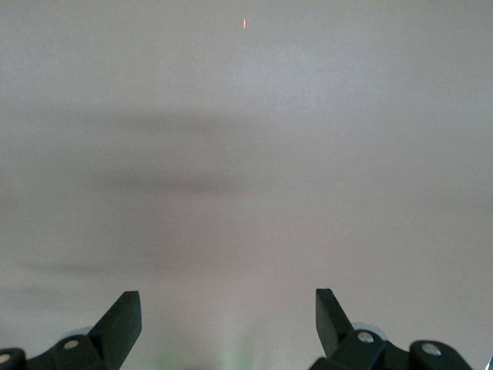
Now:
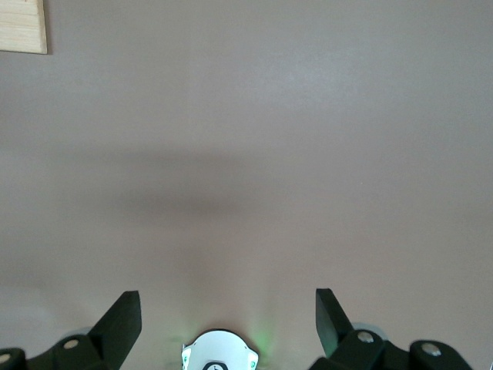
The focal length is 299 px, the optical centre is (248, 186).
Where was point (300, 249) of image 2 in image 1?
[278, 298]
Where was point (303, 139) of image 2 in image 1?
[282, 186]
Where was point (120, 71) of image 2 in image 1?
[74, 107]
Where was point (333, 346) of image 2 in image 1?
on the gripper
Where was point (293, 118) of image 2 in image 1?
[272, 163]
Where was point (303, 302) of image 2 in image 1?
[280, 350]
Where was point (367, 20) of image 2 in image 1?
[356, 60]
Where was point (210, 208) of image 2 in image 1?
[180, 257]
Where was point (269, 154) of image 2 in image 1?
[246, 201]
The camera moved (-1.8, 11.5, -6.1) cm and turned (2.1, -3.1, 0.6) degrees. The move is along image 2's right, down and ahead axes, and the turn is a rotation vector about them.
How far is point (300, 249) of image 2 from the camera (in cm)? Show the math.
In image 1: (278, 298)
Lens distortion: small
With the camera's turn undone = (278, 298) rotated by (-2.1, 3.1, -0.6) degrees = (296, 311)
Parallax in y = 311 − 249 = 62 px
Pixels from centre = 311 − 186 = 125 px
Depth = (focal length × move down − pixels from centre × move ahead) ÷ parallax = (299 × 11.5 − 125 × (-6.1)) ÷ 62 = (3438.5 − (-762.5)) ÷ 62 = 4201 ÷ 62 = 67.8 cm
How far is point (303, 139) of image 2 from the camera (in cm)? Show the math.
In image 1: (282, 186)
Lens distortion: small
With the camera's turn undone = (282, 186) rotated by (-2.1, 3.1, -0.6) degrees = (299, 197)
Parallax in y = 197 − 139 = 58 px
Pixels from centre = 197 − 186 = 11 px
Depth = (focal length × move down − pixels from centre × move ahead) ÷ parallax = (299 × 11.5 − 11 × (-6.1)) ÷ 58 = (3438.5 − (-67.1)) ÷ 58 = 3505.6 ÷ 58 = 60.4 cm
